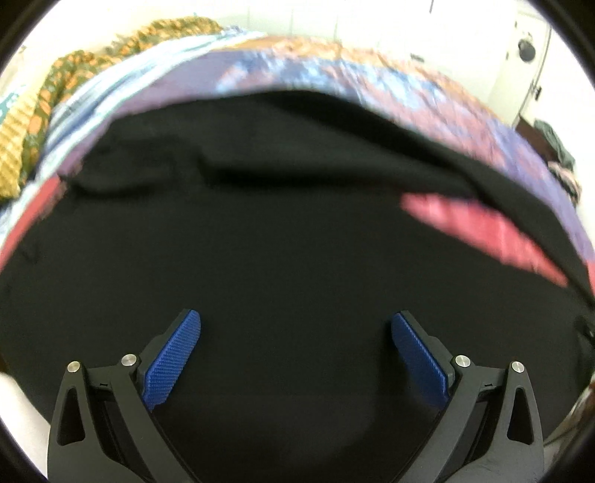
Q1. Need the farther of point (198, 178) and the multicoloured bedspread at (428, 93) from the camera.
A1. multicoloured bedspread at (428, 93)

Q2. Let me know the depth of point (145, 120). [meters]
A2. 0.231

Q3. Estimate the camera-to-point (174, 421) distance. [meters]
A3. 0.076

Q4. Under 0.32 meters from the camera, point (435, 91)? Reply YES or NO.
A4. NO

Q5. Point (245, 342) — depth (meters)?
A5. 0.106

